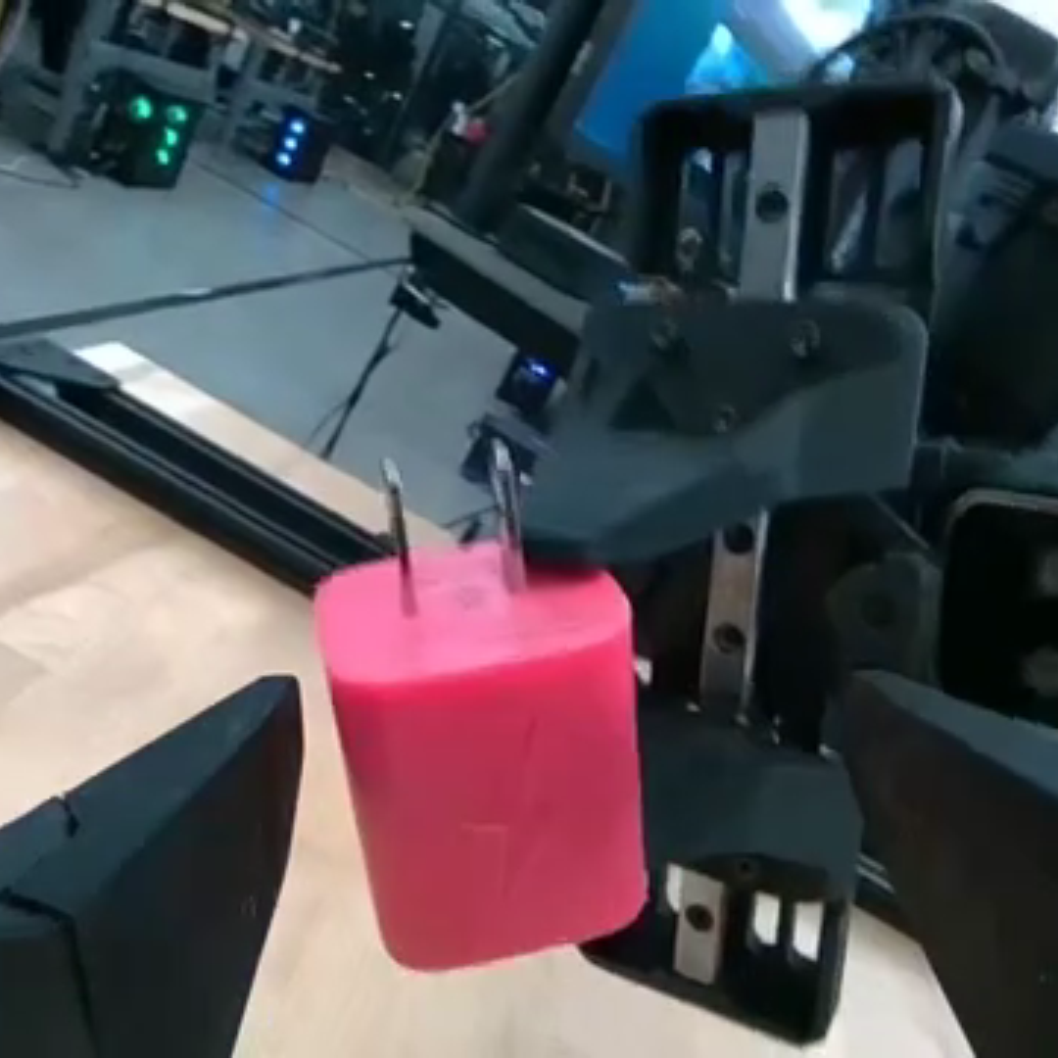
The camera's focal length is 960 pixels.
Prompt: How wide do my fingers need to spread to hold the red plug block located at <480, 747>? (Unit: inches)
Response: 1.3 in

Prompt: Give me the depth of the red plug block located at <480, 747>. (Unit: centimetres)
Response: 9.9 cm

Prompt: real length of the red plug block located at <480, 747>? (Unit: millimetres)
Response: 49 mm

